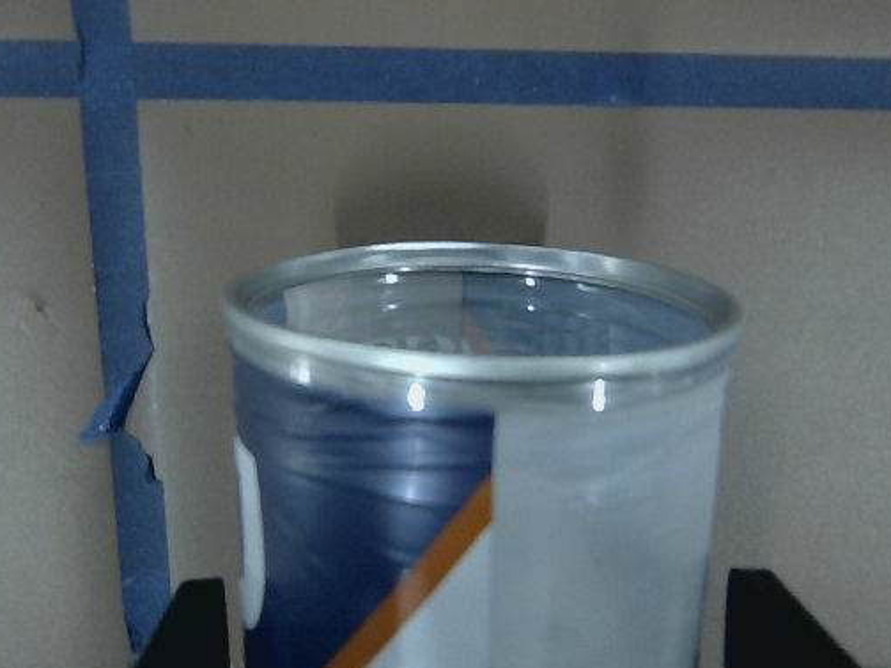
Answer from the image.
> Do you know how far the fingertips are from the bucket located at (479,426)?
6.7 cm
